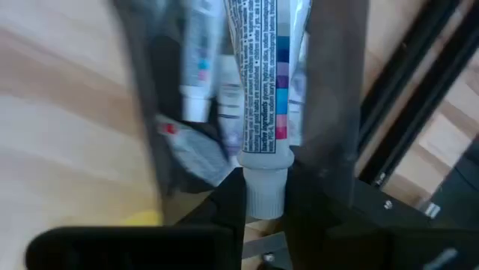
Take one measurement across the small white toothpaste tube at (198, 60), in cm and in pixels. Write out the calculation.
True span ≈ 2.5 cm
Endpoints: (182, 60), (217, 61)
Span in the image = sqrt((217 - 182)^2 + (61 - 60)^2) = 35 px
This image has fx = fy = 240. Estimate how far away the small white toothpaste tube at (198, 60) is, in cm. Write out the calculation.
Depth = focal length * true span / span in the image = 240 * 2.5 / 35 = 17.1 cm
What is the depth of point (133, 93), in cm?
19.4
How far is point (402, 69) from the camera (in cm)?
23.9
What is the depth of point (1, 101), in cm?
17.2
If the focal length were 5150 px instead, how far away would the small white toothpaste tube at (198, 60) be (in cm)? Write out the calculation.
Depth = focal length * true span / span in the image = 5150 * 2.5 / 35 = 367.9 cm
